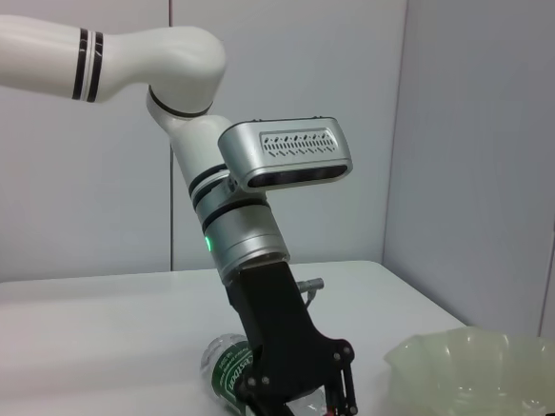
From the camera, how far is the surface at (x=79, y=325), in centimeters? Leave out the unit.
70.1
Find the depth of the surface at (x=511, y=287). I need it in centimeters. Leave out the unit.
66.6
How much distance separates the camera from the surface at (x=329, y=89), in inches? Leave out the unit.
35.7
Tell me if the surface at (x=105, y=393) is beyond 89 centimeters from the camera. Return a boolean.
False
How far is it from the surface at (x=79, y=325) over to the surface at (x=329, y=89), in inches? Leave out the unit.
19.7
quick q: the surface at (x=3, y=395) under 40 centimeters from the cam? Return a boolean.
False
